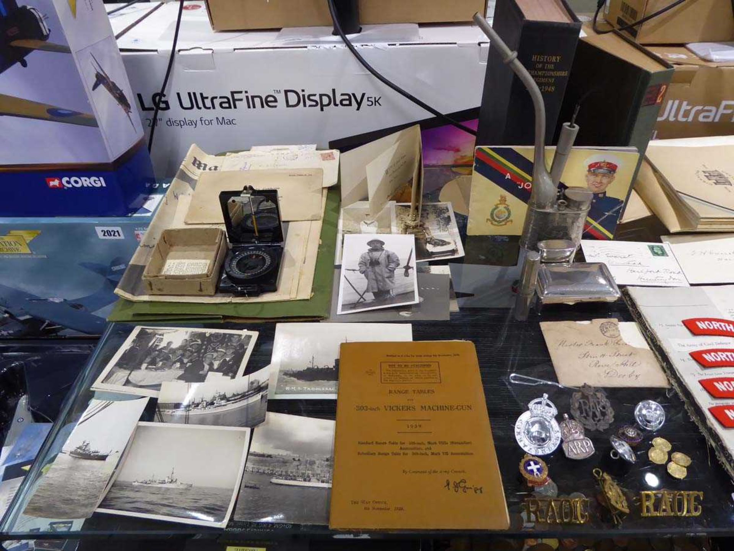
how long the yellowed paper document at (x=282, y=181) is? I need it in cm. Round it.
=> I'd guess 14 centimeters.
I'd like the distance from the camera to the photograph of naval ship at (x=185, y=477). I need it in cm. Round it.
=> 50 centimeters from the camera.
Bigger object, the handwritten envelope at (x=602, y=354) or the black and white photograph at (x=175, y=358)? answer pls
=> The black and white photograph is bigger in reality.
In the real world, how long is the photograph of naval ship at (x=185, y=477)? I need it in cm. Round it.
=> Estimated 12 centimeters.
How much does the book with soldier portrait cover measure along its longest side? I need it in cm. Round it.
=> Roughly 16 centimeters at its longest.
